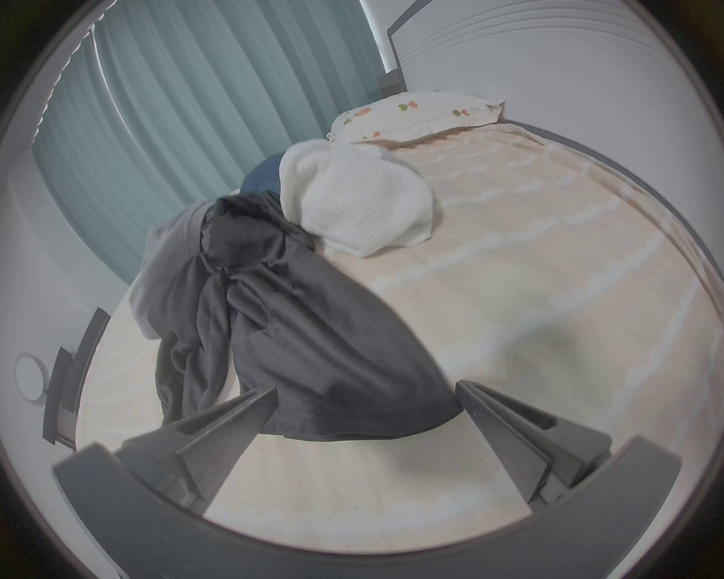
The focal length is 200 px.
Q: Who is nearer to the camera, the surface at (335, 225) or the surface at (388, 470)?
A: When the surface at (335, 225) and the surface at (388, 470) are compared by distance to the camera, the closer is the surface at (388, 470).
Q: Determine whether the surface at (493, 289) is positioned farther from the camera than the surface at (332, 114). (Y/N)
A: N
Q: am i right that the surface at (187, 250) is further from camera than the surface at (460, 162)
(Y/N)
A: N
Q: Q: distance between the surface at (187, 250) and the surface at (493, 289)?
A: The segment joining the surface at (187, 250) and the surface at (493, 289) has a length of 35.1 centimeters.
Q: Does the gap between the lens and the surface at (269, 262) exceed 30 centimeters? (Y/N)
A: N
